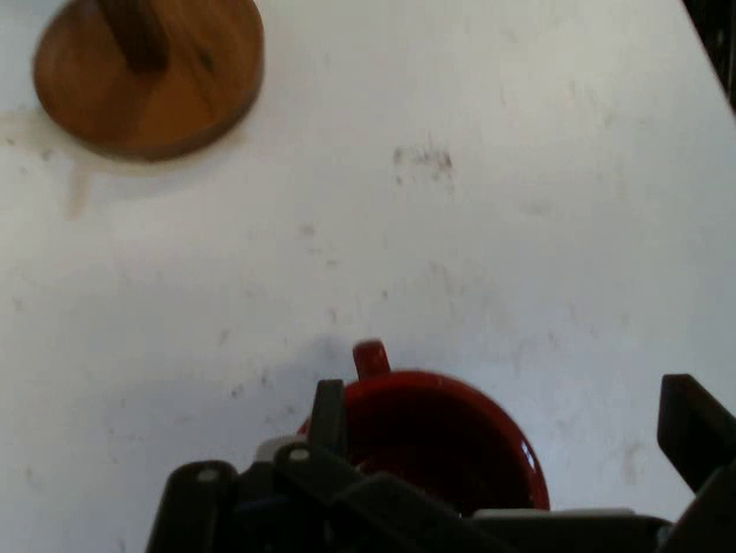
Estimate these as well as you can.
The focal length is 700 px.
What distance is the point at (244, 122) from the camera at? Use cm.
44.1
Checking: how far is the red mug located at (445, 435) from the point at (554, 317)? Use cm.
9.3
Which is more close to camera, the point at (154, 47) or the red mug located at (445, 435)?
red mug located at (445, 435)
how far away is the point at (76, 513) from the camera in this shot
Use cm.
34.9
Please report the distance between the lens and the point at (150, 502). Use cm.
34.7
